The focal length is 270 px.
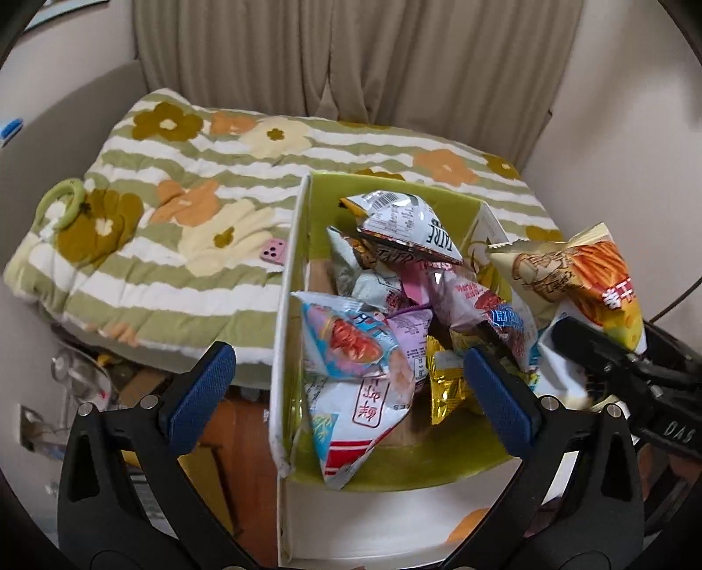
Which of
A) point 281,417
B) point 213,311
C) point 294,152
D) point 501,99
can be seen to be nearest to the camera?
point 281,417

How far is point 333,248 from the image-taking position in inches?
11.85

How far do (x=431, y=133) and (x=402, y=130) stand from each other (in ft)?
0.643

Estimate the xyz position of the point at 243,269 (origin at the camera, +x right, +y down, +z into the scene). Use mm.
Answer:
(-231, -4, 546)

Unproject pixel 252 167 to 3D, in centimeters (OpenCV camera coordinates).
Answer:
(-32.1, -33.4, 78.4)

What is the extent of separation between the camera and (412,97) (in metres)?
1.028

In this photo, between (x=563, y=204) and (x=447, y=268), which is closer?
(x=447, y=268)

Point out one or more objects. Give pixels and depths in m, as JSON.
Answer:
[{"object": "quilt", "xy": [176, 211], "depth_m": 0.600}, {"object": "box", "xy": [285, 307], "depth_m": 0.185}]

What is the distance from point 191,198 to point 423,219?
671 mm

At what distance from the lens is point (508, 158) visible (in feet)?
4.000

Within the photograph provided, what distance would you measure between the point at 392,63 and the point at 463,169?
22.66 inches

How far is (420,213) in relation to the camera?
24.6 cm

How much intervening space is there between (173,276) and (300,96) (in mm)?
906

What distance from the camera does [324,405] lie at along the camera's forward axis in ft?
0.436

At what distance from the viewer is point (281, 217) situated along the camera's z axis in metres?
0.671

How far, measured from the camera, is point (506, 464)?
0.707ft

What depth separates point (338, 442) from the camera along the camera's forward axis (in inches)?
4.87

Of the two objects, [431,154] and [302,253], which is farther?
[431,154]
